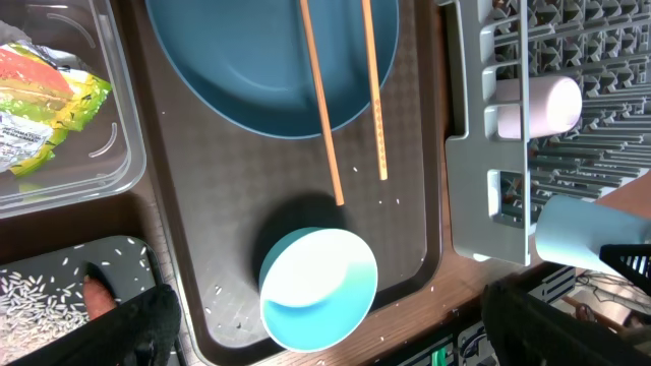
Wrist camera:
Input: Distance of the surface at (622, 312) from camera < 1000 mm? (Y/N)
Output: N
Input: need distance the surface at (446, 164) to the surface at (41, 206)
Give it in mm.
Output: 389 mm
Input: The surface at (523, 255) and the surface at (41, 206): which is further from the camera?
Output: the surface at (523, 255)
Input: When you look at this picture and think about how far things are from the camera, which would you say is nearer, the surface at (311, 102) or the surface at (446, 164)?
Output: the surface at (311, 102)
